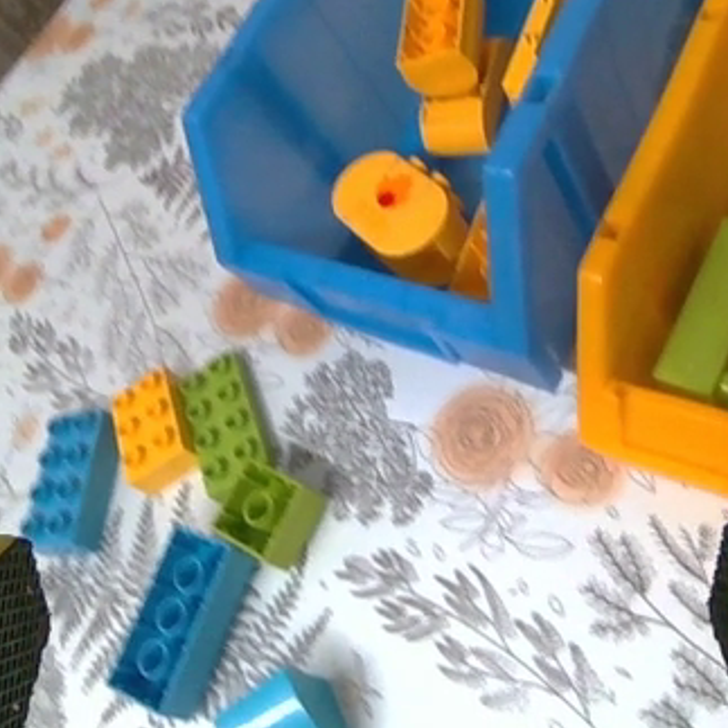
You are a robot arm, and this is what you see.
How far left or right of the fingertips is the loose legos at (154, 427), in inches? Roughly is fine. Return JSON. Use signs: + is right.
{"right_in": -4}
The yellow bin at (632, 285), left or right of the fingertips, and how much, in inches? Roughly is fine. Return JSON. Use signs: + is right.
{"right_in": 3}
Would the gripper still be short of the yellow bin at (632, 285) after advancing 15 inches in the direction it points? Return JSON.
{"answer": false}
